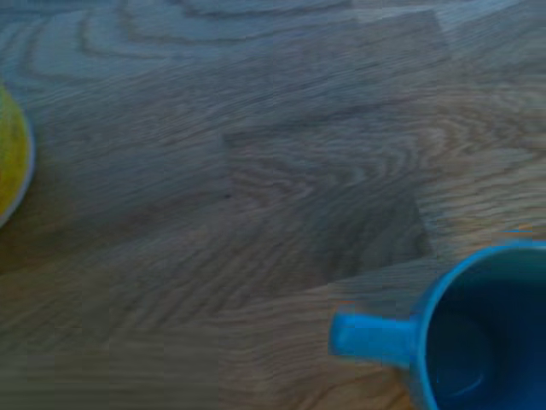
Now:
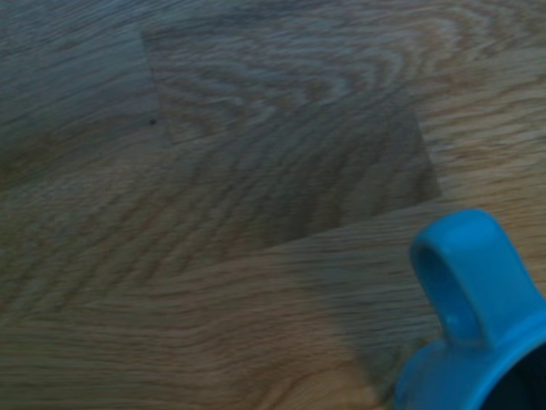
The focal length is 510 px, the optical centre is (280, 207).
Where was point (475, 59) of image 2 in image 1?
[458, 156]
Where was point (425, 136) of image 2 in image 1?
[420, 210]
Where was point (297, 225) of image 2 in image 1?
[327, 274]
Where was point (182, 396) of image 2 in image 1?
[241, 398]
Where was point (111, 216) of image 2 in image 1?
[194, 263]
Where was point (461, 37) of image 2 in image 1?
[448, 140]
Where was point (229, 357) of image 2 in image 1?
[276, 370]
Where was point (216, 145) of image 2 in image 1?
[269, 214]
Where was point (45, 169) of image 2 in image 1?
[150, 228]
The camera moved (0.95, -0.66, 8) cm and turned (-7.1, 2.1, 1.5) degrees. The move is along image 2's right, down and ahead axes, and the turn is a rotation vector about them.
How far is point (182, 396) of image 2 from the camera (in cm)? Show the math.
In image 1: (241, 398)
Lens distortion: small
Without the rotation = (241, 398) rotated by (7.1, -2.1, -1.5) degrees = (228, 330)
Parallax in y = 330 − 396 = -66 px
Pixels from centre = 330 − 207 = 123 px
Depth = (focal length × move down − pixels from centre × move ahead) / parallax = (510 × (-0.66) − 123 × 8) / (-66) = (-336.6 − 984) / (-66) = -1320.6 / (-66) = 20.0 cm
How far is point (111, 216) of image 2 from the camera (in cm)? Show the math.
In image 1: (194, 263)
Lens distortion: small
Without the rotation = (194, 263) rotated by (7.1, -2.1, -1.5) degrees = (176, 202)
Parallax in x = 176 − 111 = 65 px
Pixels from centre = 176 − 280 = -104 px
Depth = (focal length × move right − pixels from centre × move ahead) / parallax = (510 × 0.95 − (-104) × 8) / 65 = (484.5 − (-832)) / 65 = 1316.5 / 65 = 20.3 cm
